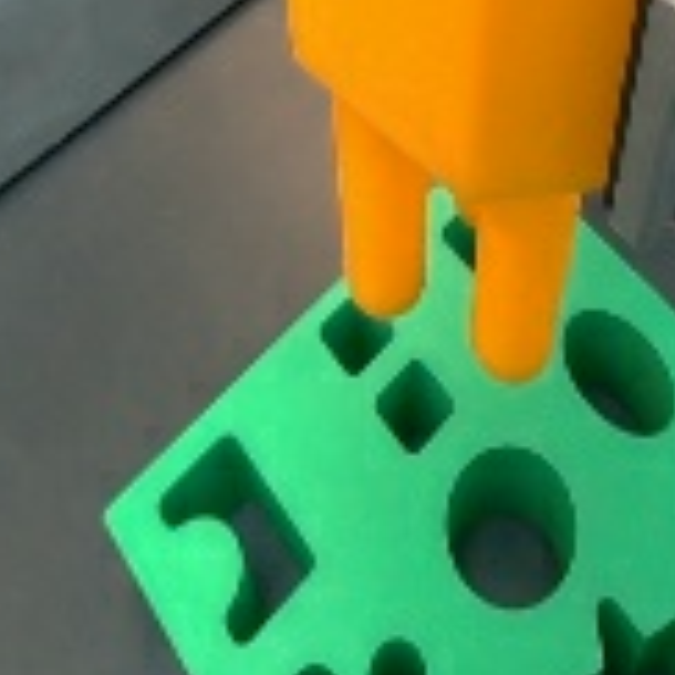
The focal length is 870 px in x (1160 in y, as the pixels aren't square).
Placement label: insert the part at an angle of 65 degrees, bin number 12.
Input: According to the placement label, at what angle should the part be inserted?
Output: The part should be inserted at 65 degrees.
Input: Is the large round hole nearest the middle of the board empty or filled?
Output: The hole is empty.
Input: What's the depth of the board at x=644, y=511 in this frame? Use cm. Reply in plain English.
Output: 34.8 cm or so.
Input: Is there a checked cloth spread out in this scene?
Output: No, there is no checked cloth in view.
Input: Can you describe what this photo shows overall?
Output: An orange plastic piece with two rounded prongs is held above a green board with variously shaped holes cut into it. The board lies on a dark grey surface.
